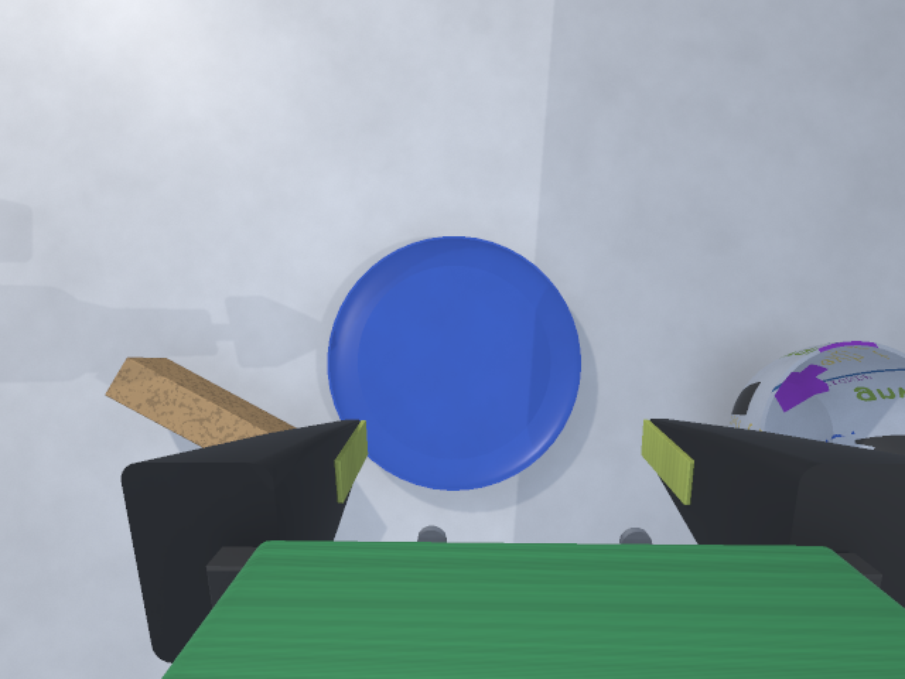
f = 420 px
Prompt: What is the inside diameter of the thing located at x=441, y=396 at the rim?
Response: About 7.0 inches

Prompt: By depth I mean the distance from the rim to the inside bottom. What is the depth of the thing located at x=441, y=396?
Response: About 0.4 inches

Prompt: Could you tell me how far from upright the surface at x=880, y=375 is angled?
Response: About 17°

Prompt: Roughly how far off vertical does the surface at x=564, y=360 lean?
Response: About 63°

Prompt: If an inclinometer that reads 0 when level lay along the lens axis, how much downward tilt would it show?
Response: About 86°

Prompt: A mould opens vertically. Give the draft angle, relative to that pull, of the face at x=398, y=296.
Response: About 90°

